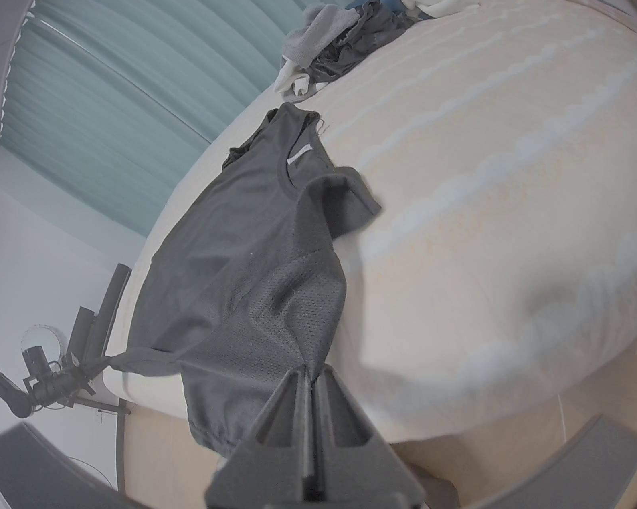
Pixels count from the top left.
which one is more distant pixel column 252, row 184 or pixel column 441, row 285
Pixel column 252, row 184 is the more distant one.
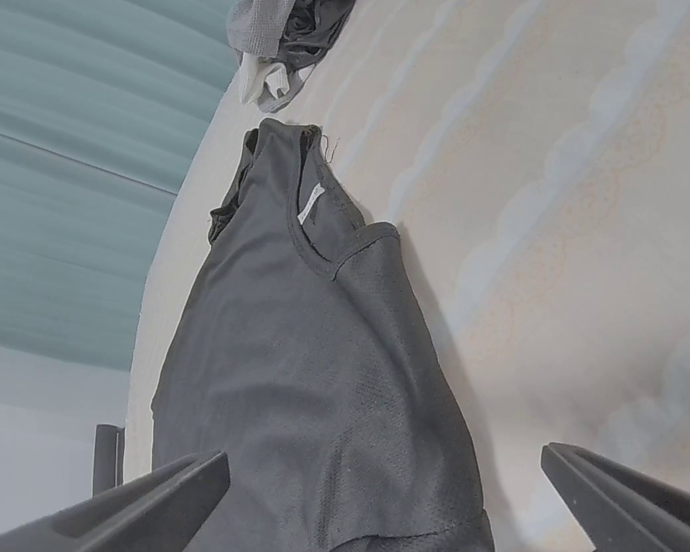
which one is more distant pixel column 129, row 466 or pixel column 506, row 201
Pixel column 129, row 466 is the more distant one.
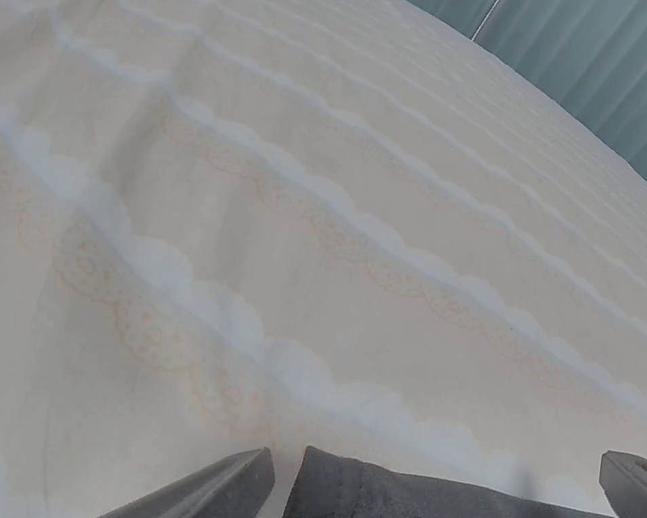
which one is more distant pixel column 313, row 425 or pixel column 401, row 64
Pixel column 401, row 64 is the more distant one.
